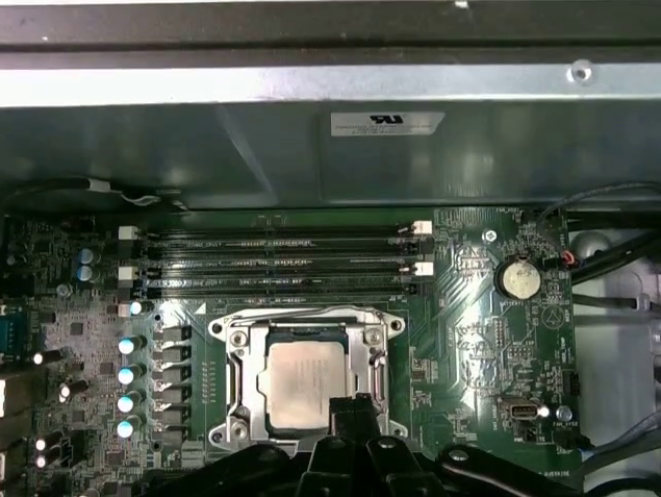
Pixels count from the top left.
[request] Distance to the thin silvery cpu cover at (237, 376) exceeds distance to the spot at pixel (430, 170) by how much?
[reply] approx. 4.7 cm
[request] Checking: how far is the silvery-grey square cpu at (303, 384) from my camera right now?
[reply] approx. 20.7 cm
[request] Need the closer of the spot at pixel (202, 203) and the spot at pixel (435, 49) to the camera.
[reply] the spot at pixel (435, 49)
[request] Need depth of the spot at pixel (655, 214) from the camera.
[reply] approx. 23.7 cm
